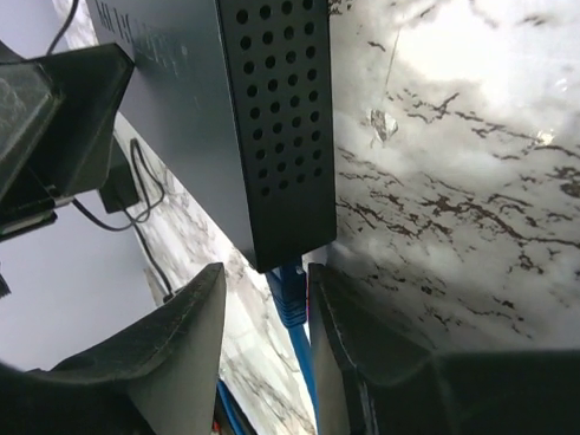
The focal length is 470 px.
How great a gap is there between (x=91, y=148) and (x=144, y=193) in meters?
0.24

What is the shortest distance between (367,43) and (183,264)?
326 mm

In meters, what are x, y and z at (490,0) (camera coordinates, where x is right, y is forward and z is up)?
(0.029, 0.066, 0.031)

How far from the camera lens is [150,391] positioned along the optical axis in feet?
0.22

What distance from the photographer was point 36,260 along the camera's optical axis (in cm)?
66.7

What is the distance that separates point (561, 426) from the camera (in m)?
0.03

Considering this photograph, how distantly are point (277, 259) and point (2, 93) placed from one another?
10.7cm

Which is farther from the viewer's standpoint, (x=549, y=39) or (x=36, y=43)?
(x=36, y=43)

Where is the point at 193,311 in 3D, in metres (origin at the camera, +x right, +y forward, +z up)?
(-0.021, 0.102, -0.021)

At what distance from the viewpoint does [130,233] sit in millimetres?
724

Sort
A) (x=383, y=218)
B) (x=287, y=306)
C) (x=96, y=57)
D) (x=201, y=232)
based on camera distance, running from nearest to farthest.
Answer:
(x=383, y=218), (x=287, y=306), (x=96, y=57), (x=201, y=232)

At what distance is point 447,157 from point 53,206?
0.19m

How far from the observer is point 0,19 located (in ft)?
1.87

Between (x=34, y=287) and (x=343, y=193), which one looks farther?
(x=34, y=287)

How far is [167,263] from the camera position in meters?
0.48

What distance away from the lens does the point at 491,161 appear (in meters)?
0.08

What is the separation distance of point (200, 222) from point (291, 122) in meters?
0.18

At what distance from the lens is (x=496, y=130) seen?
0.07 metres

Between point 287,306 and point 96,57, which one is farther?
point 96,57

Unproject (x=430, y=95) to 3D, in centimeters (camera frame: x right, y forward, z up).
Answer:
(2.5, 8.2, 2.2)

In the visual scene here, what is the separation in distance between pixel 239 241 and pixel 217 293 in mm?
16

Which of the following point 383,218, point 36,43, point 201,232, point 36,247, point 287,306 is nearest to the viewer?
point 383,218

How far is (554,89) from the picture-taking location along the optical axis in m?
0.06
